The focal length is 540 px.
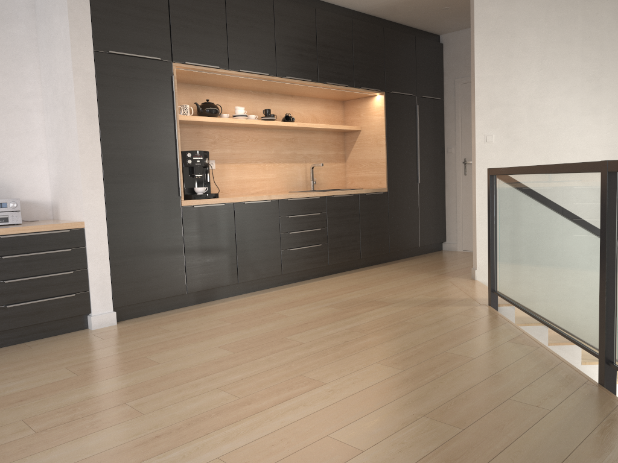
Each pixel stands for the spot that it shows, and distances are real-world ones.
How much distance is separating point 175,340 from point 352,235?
2661 millimetres

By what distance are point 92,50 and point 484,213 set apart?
11.3 feet

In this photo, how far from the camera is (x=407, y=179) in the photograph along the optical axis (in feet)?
20.4

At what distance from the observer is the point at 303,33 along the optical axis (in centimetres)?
497

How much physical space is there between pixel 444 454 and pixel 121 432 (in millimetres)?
1244

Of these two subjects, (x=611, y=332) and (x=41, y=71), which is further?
(x=41, y=71)

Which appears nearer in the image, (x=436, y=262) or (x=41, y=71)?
(x=41, y=71)

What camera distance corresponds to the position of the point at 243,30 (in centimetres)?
450

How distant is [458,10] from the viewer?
18.6 feet

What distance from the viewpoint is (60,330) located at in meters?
3.59

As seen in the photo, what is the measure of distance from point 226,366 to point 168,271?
1.46m

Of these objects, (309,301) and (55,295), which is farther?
(309,301)

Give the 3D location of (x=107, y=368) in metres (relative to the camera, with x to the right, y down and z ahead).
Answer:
(-1.08, 0.74, 2.88)

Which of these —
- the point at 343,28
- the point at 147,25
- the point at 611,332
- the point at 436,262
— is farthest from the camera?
the point at 436,262

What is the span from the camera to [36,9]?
12.8 ft

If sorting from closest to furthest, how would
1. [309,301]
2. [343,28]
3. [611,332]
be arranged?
1. [611,332]
2. [309,301]
3. [343,28]

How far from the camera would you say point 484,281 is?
4.87m

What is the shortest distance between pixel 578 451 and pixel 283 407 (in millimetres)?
1133

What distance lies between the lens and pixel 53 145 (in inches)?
154

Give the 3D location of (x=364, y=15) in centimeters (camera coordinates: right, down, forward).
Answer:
(59, -228, 565)

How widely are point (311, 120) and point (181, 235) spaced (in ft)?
7.84

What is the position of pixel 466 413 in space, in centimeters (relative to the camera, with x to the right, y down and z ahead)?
(64, 74, 217)

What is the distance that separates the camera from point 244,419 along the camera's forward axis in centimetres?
219
